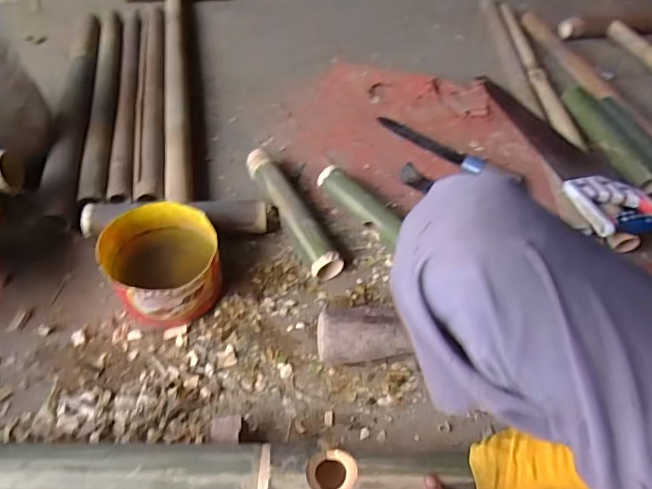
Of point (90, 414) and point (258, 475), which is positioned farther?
point (90, 414)

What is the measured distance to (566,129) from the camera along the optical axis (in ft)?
3.033

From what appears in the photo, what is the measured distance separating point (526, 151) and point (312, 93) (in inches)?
17.07

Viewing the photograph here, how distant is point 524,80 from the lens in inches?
39.45

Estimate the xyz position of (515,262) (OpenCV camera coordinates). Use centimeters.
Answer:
(10.0, 0.9, 25.8)

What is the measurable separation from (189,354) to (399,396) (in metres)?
0.281

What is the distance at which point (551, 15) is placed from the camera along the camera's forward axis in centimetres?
125.0

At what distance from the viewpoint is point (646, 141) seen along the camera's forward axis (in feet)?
2.909

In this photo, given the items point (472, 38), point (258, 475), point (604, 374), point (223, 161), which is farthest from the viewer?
point (472, 38)

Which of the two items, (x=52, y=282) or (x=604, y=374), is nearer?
(x=604, y=374)

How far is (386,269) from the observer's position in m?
0.758

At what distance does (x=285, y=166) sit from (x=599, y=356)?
639 mm

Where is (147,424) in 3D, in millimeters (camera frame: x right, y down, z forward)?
(-212, 213, 579)

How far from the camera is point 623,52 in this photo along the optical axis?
3.674ft

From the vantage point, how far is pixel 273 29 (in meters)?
1.371

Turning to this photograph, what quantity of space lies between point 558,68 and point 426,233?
0.995 metres

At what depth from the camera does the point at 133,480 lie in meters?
0.469

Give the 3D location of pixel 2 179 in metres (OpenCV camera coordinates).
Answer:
(-0.434, -0.087, 0.655)

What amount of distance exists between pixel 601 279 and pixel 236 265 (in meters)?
0.562

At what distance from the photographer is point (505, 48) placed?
3.728 feet

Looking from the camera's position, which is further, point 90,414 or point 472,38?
point 472,38

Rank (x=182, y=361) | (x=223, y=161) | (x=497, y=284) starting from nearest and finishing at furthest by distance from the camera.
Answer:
(x=497, y=284) → (x=182, y=361) → (x=223, y=161)

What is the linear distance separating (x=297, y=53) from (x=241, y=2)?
0.985 ft
